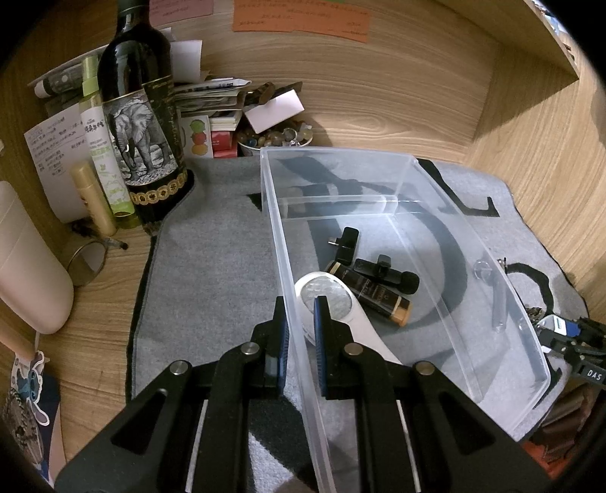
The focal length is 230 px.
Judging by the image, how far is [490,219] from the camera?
302 mm

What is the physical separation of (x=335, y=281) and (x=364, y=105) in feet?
1.117

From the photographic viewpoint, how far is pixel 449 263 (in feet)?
0.608

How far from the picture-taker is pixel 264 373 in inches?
2.75

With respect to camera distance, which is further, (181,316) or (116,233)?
(116,233)

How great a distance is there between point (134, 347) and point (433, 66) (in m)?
0.582

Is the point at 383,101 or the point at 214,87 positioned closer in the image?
the point at 214,87

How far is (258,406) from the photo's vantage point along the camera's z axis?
125mm

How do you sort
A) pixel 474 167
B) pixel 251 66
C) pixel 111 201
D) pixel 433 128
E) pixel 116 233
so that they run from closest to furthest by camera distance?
pixel 111 201 → pixel 116 233 → pixel 251 66 → pixel 433 128 → pixel 474 167

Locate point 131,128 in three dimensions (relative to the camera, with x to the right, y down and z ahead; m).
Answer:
(-0.138, -0.094, 0.131)

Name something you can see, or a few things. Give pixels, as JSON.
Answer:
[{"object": "clear bin", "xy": [397, 212]}]

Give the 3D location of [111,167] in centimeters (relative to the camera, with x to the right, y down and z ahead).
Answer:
(-20.4, -8.3, 17.4)

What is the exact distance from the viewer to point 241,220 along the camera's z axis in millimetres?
234

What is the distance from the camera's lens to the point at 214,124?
0.752ft

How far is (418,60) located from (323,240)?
0.380 meters

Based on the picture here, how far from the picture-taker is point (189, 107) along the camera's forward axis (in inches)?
7.73

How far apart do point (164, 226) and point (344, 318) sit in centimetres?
18.1

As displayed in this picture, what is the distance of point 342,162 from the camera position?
21.5 centimetres
